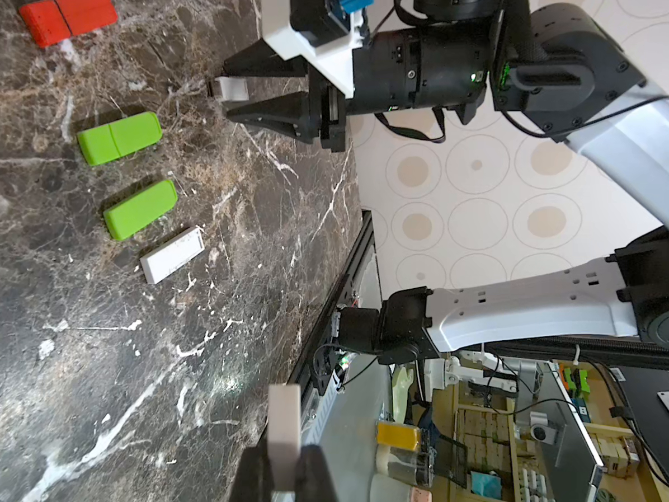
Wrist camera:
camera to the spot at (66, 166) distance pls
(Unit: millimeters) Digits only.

182

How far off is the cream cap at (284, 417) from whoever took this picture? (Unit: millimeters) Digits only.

89

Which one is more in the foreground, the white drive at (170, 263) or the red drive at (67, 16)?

red drive

